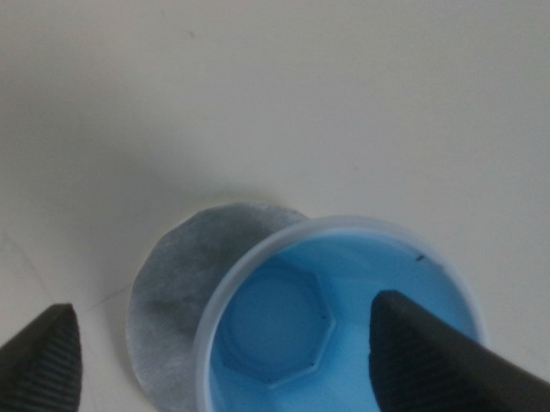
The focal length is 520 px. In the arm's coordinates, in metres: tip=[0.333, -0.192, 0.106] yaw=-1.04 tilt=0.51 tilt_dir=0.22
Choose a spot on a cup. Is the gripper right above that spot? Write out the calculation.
Cup: pixel (306, 332)
Spot straight below the gripper: (196, 307)
Offset right in the picture ≈ 0.042 m
Offset up in the picture ≈ -0.012 m
Picture right, in the arm's axes = (cos(yaw), sin(yaw)) = (cos(-1.04), sin(-1.04)) = (0.506, -0.862)
Picture up, in the arm's axes = (-sin(yaw), cos(yaw)) = (0.862, 0.506)
Move = offset right × picture right + offset up × picture up = 0.042 × (0.506, -0.862) + (-0.012) × (0.862, 0.506) = (0.011, -0.042) m
Goal = tip + move = (0.333, -0.192) + (0.011, -0.042) = (0.344, -0.234) m
Distance to move = √(0.011² + (-0.042)²) = 0.043 m
Lined up (within 0.02 m)? 0.043 ≥ 0.02, so no
